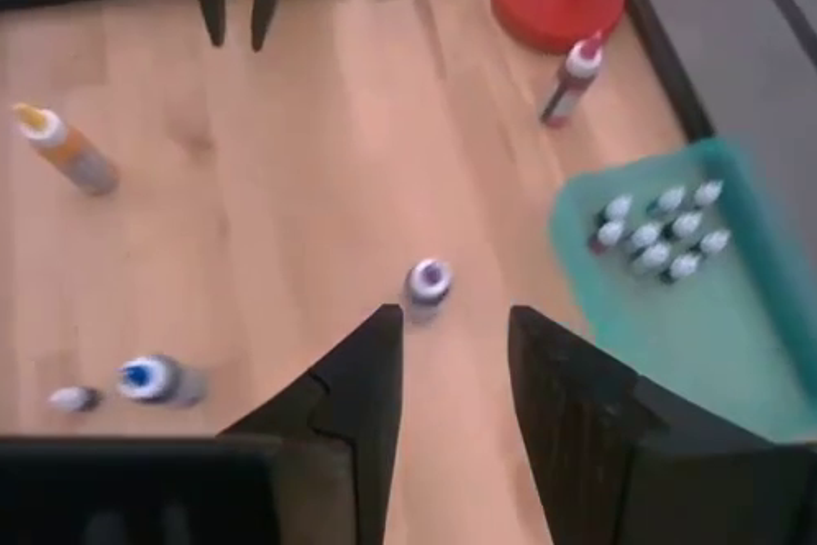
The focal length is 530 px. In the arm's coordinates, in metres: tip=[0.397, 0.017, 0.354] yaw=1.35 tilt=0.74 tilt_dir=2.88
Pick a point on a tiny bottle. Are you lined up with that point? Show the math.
Tiny bottle: at (59, 141)
Going straight down, the gripper lands at: (405, 433)
Gap right in the image ~ -0.279 m
Gap up in the image ~ 0.214 m
Image right, in the arm's axes = (cos(yaw), sin(yaw)) = (cos(1.35), sin(1.35)) = (0.219, 0.976)
Image up, in the arm's axes = (-sin(yaw), cos(yaw)) = (-0.976, 0.219)
Move = gap right * image right + gap up * image up = -0.279 * (0.219, 0.976) + 0.214 * (-0.976, 0.219) = (-0.270, -0.225) m
New position = tip + move = (0.397, 0.017) + (-0.270, -0.225) = (0.127, -0.208) m
Length of the move = sqrt((-0.270)**2 + (-0.225)**2) = 0.351 m
Lined up (within 0.02 m)? 0.351 >= 0.02, so no
